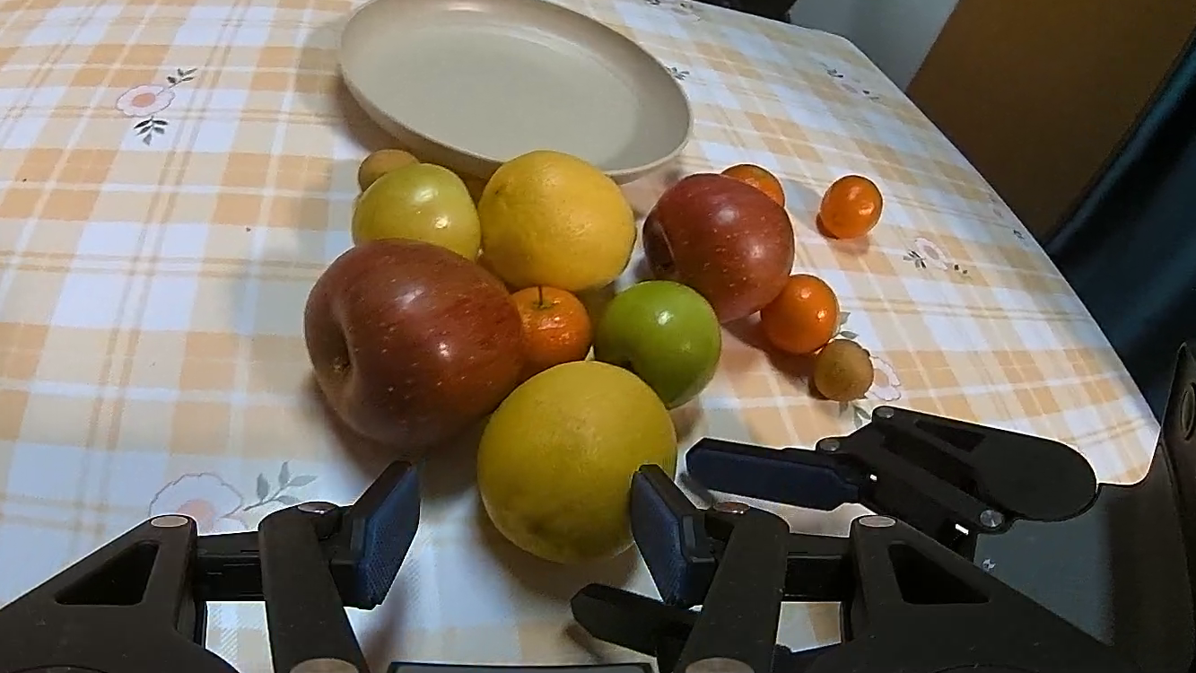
<question>narrower than 2.8 centimeters, the red apple at (412, 333)? Answer yes or no.</question>
<answer>No</answer>
<question>Measure how far the round beige plate at (477, 78) and the red apple at (412, 333) are from each other.</question>
<answer>23.4 centimeters</answer>
<question>How far away from the viewer does the red apple at (412, 333) sit?</question>
<answer>17.6 centimeters</answer>
<question>Tell me the distance from the viewpoint to the round beige plate at (477, 78).</question>
<answer>36.3 centimeters</answer>
